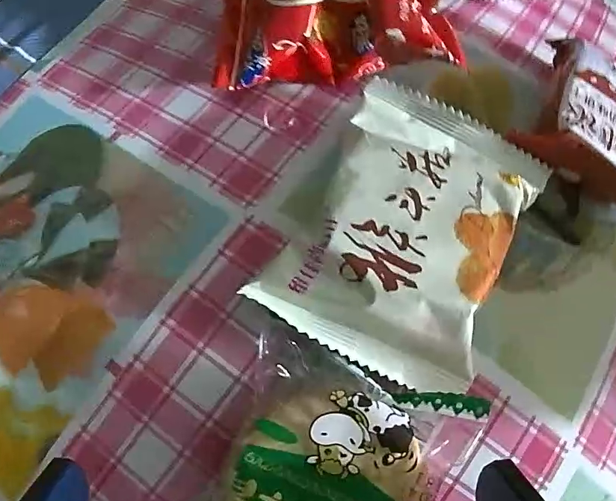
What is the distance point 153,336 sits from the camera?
12.5 cm

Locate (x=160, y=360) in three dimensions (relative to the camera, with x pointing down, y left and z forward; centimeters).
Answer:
(3.1, 4.2, 12.3)

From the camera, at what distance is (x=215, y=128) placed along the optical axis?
6.08 inches

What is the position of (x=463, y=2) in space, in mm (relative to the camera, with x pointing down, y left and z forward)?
(-122, -74, 189)

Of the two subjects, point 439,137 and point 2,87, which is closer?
point 439,137

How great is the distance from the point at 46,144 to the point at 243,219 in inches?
3.43

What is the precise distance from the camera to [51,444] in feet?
0.365

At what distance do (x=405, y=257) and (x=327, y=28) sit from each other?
0.085 meters

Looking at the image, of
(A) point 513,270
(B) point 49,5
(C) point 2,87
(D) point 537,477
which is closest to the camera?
(D) point 537,477

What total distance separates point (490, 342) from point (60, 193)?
15.0 centimetres

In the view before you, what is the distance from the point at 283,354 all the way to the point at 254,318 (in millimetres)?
17

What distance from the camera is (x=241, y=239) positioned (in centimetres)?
13.8

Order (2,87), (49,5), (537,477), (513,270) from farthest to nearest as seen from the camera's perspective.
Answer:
(49,5) > (2,87) > (513,270) > (537,477)

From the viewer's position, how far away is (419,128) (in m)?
0.137

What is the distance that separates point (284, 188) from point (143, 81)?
0.076 m

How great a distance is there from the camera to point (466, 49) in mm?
175

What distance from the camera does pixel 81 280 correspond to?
13.2 centimetres

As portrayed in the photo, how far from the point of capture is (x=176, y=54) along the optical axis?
0.559 ft

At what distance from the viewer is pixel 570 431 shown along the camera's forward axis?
0.383 feet

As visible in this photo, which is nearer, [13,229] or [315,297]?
[315,297]

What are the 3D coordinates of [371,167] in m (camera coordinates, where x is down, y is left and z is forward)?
(-0.024, -0.018, 0.127)

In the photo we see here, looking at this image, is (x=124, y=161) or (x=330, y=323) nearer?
(x=330, y=323)

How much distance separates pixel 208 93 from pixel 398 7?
0.244 feet
